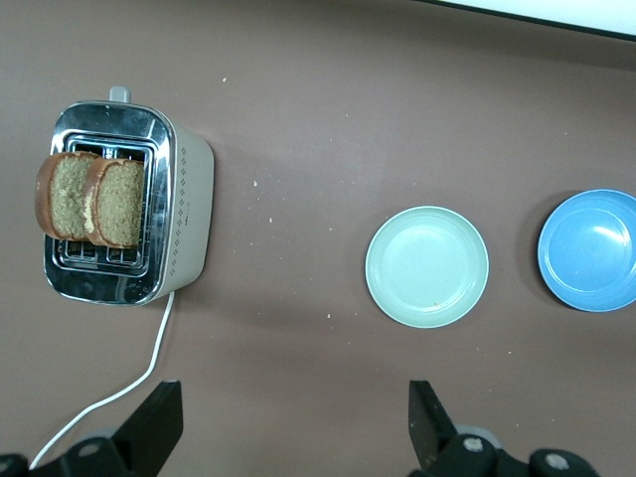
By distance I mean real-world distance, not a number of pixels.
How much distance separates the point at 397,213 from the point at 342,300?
17.2 cm

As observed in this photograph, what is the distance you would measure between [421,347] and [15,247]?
0.719 metres

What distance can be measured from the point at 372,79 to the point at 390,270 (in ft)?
1.032

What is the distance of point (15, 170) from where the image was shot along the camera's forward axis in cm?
65.2

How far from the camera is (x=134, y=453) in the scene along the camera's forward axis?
4.45 inches

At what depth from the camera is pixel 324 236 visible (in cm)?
64.5

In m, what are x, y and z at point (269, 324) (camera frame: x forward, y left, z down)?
(0.655, 0.088, 0.139)

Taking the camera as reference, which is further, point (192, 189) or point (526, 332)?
point (526, 332)

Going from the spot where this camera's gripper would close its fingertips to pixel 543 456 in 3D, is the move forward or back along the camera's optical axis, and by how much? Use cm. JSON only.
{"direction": "back", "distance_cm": 6.7}

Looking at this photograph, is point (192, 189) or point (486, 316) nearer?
point (192, 189)

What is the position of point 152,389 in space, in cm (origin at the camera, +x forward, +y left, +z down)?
(66.6, 29.4, 25.5)

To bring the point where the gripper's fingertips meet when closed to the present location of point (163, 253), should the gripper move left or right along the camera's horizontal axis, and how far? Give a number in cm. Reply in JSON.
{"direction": "left", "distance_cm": 18.5}

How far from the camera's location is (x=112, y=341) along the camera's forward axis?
0.663 meters

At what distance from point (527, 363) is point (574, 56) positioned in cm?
51.2

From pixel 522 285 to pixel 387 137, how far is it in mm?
335

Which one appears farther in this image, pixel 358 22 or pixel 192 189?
pixel 358 22

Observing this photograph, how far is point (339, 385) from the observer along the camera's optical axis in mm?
659

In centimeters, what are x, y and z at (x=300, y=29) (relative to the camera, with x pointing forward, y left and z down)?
(62.7, 3.4, -35.0)

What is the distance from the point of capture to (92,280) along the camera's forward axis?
0.473m

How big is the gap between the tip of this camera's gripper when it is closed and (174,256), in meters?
0.388

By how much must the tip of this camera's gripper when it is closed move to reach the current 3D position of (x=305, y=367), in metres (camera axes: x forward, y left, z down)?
(0.494, 0.017, 0.151)

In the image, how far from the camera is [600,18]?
582 mm

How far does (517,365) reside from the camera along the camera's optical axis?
649 millimetres

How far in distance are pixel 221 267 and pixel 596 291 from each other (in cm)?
62.3

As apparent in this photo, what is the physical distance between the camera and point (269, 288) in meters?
0.652
